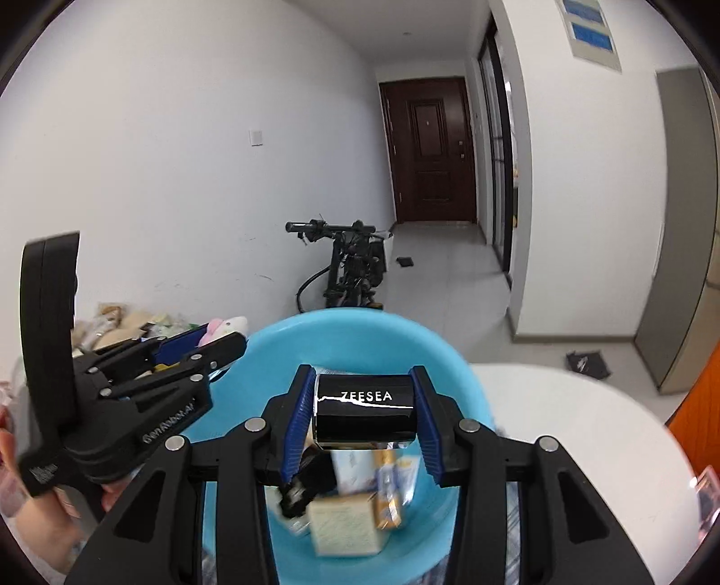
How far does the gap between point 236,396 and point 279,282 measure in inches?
45.13

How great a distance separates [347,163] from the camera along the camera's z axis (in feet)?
7.084

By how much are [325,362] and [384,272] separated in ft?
7.286

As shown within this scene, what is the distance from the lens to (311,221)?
2.991 ft

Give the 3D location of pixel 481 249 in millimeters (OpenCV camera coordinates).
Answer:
(1354, -572, 2801)

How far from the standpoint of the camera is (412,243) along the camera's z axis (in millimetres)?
3210

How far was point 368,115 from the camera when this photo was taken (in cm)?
265.3

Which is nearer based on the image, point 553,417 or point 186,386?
point 186,386

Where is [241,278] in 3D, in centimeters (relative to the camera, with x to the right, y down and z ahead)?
(-50.6, -10.2, 112.3)

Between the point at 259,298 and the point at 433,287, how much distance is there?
1473 millimetres

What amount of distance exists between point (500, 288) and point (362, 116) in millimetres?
2184

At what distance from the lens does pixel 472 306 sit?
74.89 inches

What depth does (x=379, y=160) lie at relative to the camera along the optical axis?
309.3cm

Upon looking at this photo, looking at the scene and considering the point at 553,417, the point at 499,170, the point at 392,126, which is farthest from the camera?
the point at 392,126

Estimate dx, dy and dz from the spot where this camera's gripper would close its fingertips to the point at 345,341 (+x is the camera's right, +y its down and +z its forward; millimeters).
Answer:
(-17, 11, 202)

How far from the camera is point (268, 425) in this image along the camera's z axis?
0.077 m

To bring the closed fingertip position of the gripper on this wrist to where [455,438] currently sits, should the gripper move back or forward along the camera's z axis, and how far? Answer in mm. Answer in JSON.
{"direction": "back", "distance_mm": 57}

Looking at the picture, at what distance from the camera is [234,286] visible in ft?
3.539

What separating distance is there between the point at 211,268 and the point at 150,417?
100.3 centimetres

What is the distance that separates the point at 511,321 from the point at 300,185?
1559 mm

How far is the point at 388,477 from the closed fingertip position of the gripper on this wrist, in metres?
0.144

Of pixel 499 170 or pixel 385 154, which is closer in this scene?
pixel 499 170

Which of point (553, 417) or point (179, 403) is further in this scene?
point (553, 417)

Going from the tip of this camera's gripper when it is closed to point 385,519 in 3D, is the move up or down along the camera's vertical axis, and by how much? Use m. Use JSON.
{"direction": "down", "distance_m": 0.146}

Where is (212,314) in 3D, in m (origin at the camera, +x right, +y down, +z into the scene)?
(-0.564, 0.049, 0.960)

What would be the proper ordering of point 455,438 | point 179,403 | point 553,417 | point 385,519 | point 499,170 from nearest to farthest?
point 455,438 < point 179,403 < point 385,519 < point 553,417 < point 499,170

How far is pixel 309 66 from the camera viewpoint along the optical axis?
1.383 metres
